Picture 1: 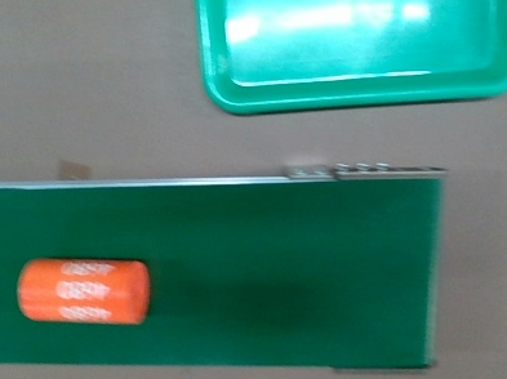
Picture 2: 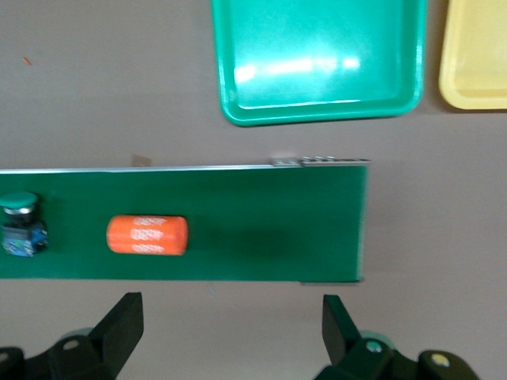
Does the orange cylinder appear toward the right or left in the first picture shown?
Left.

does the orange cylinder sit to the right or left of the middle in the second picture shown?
Left.

